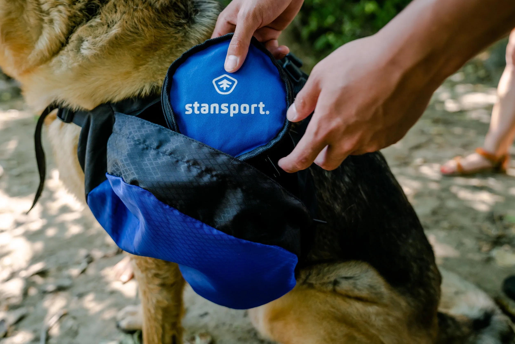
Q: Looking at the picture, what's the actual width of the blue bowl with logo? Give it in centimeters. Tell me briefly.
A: Best guess: 14.4 centimetres.
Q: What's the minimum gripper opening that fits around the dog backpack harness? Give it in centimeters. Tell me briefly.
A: About 28.0 centimetres, judging by the image.
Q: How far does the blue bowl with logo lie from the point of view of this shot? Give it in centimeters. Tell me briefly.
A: Estimated at 44.6 centimetres.
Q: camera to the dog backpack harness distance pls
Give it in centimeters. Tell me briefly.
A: Roughly 42.6 centimetres.
